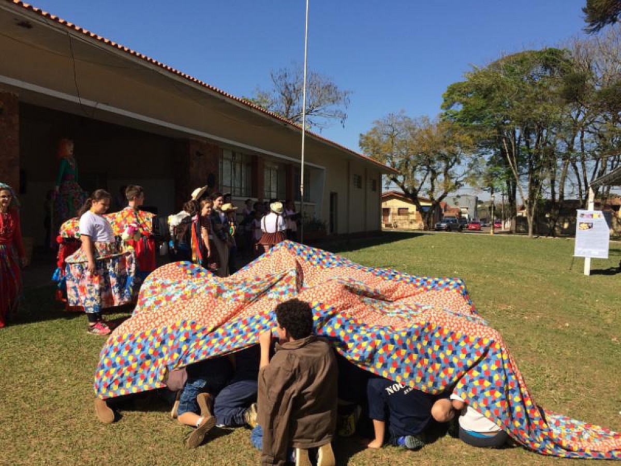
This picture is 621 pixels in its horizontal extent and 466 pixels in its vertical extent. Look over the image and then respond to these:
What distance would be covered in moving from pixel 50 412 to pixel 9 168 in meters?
5.75

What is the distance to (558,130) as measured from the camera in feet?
102

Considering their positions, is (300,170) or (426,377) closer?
(426,377)

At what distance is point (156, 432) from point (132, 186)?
319 cm

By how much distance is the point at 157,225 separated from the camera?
580cm

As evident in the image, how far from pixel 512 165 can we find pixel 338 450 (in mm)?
34430

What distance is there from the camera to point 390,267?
10.8 m

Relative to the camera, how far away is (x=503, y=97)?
30.9 meters

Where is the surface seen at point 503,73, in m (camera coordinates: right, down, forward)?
(12.37, -10.18, 31.09)

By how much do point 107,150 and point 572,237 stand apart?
98.0 feet

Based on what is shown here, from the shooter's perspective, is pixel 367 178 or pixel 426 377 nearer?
pixel 426 377

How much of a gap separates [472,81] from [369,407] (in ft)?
108

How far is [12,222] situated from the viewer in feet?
16.5

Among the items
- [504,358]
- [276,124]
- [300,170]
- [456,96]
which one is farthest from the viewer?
[456,96]

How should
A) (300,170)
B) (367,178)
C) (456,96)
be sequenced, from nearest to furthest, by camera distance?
(300,170)
(367,178)
(456,96)

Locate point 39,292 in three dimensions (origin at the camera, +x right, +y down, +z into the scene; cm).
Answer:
(-377, 82, 676)

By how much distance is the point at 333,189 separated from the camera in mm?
22172

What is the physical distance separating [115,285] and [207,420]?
2.70 m

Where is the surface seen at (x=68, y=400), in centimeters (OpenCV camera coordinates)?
(-169, 116, 338)

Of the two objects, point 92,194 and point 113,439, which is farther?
point 92,194

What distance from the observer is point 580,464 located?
2723 millimetres

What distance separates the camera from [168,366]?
2879mm

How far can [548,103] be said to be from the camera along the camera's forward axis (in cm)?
2859
